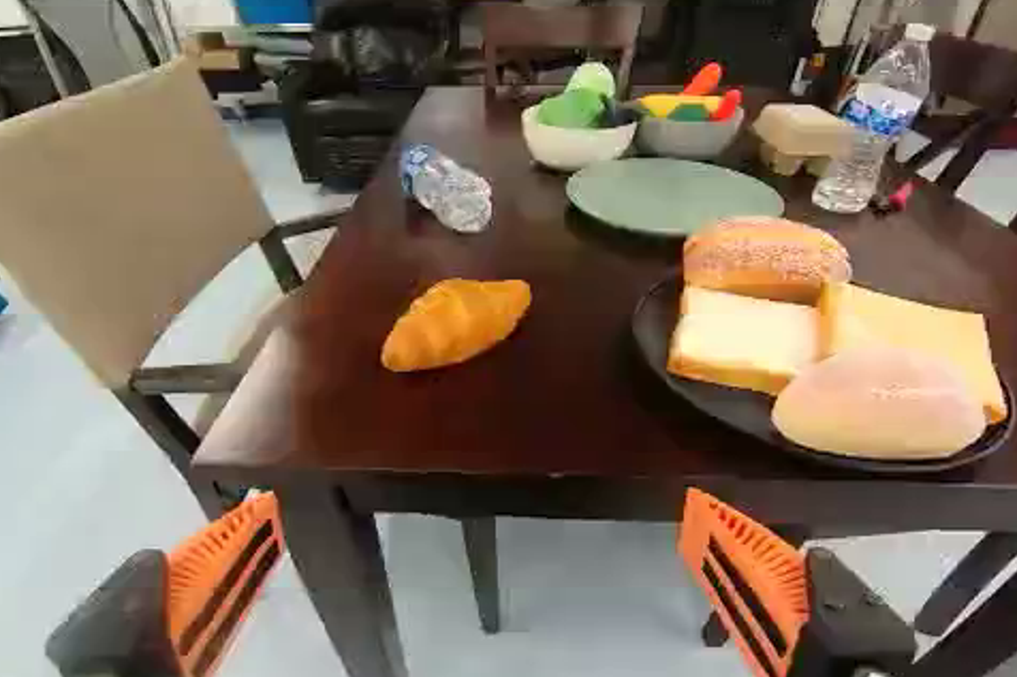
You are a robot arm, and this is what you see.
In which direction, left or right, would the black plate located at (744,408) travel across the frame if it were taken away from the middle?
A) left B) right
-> B
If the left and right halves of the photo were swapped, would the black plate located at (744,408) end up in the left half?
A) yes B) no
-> A
